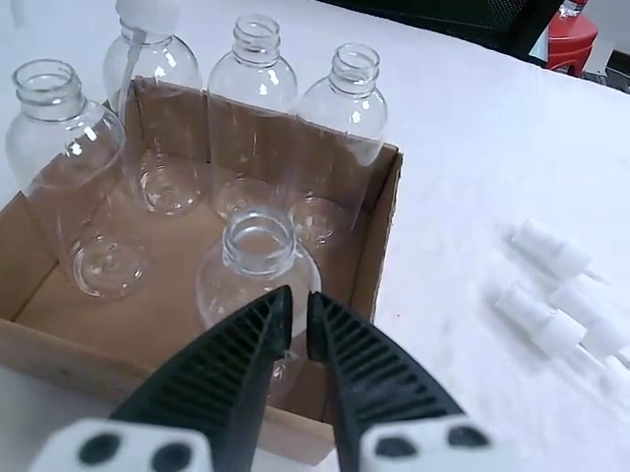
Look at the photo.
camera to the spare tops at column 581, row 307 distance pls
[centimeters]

26.1 cm

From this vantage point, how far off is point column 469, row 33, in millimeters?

619 mm

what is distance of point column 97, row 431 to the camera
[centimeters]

7.5 cm

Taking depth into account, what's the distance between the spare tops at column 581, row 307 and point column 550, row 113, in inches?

8.0 in

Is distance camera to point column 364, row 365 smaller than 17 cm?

Yep

